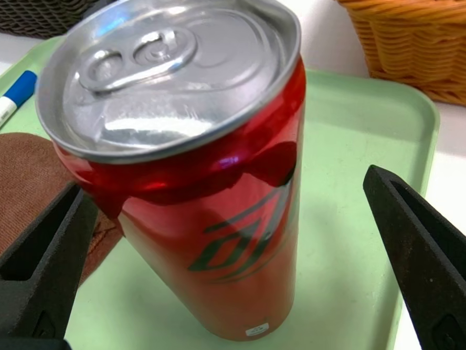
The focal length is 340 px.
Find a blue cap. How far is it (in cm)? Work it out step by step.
Location: (20, 92)
Edges: (12, 100), (35, 74)
Apparent size = sqrt((35 - 12)**2 + (100 - 74)**2) = 35 px
Real size ~ 3.4 cm
Distance = focal length * real size / apparent size = 340 * 3.4 / 35 = 33.0 cm
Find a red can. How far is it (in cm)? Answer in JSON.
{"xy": [171, 87], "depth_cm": 6.2}
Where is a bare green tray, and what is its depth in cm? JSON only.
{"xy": [372, 119], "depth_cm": 24.2}
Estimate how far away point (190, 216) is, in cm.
6.8
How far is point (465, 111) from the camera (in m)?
0.234
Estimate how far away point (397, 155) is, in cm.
22.1
